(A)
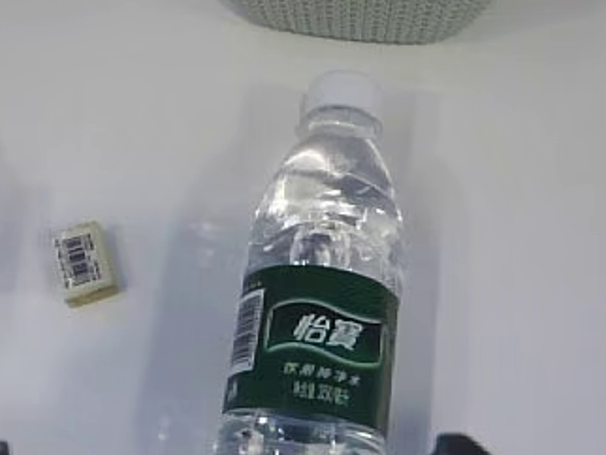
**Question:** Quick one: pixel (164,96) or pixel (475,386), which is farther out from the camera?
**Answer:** pixel (164,96)

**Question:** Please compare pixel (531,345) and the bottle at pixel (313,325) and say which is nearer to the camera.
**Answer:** the bottle at pixel (313,325)

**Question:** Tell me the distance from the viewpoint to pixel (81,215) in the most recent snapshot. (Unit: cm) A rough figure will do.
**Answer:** 40 centimeters

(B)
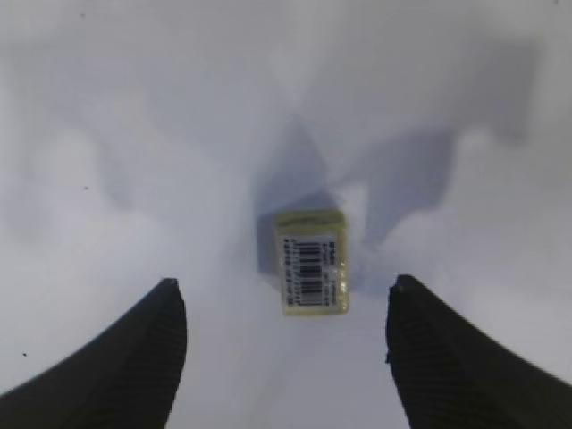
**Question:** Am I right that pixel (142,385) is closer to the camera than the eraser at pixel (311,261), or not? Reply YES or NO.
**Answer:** YES

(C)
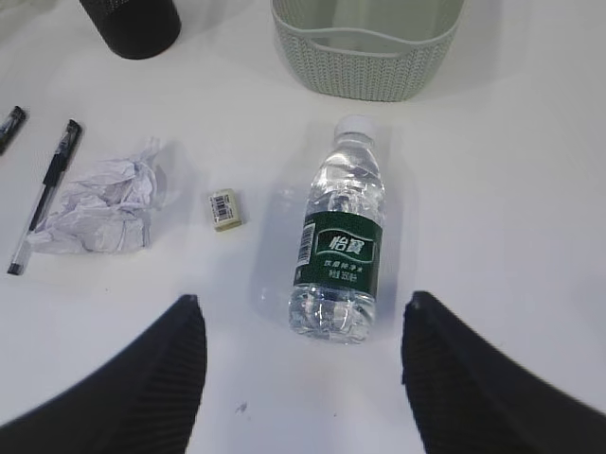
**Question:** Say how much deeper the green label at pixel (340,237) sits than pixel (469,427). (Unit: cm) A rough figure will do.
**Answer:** 24 centimeters

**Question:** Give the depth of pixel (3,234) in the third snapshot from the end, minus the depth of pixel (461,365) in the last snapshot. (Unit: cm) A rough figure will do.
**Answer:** 32 centimeters

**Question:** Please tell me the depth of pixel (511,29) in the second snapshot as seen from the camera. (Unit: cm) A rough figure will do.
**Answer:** 12 centimeters

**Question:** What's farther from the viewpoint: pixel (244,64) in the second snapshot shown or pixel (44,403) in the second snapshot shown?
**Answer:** pixel (244,64) in the second snapshot shown

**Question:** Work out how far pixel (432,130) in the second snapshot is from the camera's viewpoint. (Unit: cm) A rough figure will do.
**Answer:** 13 centimeters

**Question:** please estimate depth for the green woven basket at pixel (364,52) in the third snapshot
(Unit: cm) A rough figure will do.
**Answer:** 36 centimeters

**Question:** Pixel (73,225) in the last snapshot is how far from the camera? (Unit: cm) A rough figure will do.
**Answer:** 35 centimeters

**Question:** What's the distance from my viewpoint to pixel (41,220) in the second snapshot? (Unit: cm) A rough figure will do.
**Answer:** 15 centimeters

